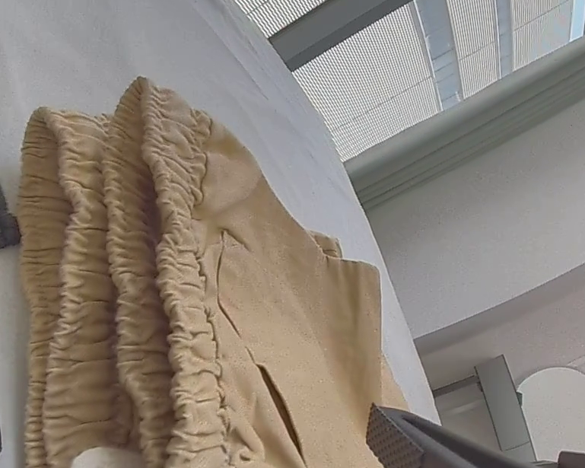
A string stretched from the surface at [526, 144] to the surface at [91, 98] would measure 2.46 metres.
A string stretched from the surface at [217, 405] to the surface at [449, 319] would measure 2.14 metres.
A string stretched from the surface at [195, 54] to the surface at [287, 459] would measure 0.35 metres.
From where the picture was taken, the surface at [195, 54] is about 0.35 metres away.
The surface at [217, 405] sits 0.09 metres from the camera.
From where the picture was taken, the surface at [406, 18] is about 1.52 metres away.
